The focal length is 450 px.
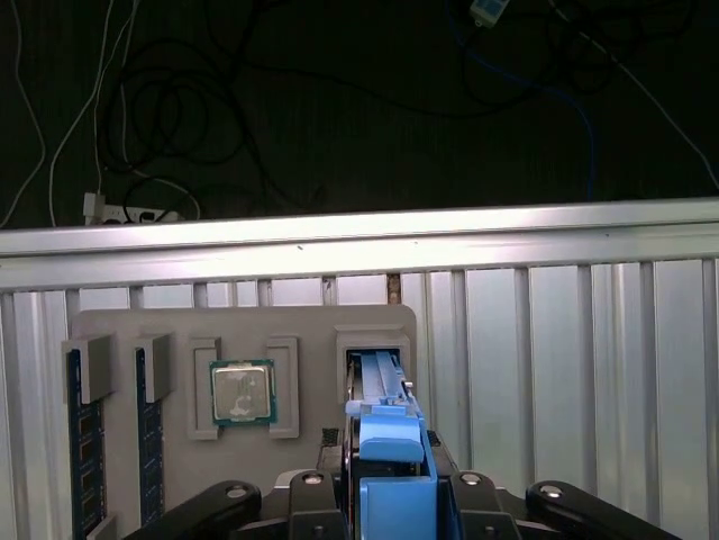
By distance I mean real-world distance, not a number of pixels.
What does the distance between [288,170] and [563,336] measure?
91.7 centimetres

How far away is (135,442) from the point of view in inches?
10.50

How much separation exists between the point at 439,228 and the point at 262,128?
0.926m

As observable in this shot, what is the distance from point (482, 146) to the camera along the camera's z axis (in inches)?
43.22

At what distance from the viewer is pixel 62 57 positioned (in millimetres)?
1097

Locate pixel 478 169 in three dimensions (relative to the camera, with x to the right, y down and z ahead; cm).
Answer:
(29.4, -26.4, 109.9)

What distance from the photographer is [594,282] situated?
278 millimetres

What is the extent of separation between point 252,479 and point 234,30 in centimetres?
111.6

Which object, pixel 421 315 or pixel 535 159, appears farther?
pixel 535 159

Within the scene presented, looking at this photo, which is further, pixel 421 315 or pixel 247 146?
pixel 247 146

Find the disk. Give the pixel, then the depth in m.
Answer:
(378,378), 0.189 m

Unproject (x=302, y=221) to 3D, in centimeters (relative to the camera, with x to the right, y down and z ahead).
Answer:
(-3.5, -3.4, 27.4)

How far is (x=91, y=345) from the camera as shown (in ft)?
0.816

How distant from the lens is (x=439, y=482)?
0.111 meters

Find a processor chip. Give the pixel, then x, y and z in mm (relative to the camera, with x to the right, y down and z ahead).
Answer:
(243, 393), at (-67, 68, 256)

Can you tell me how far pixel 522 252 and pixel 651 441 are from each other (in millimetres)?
147

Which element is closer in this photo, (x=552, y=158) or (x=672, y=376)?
(x=672, y=376)

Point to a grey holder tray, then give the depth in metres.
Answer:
[298,326], 0.267 metres

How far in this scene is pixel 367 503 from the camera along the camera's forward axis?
10.9 centimetres

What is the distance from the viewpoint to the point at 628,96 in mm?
1100
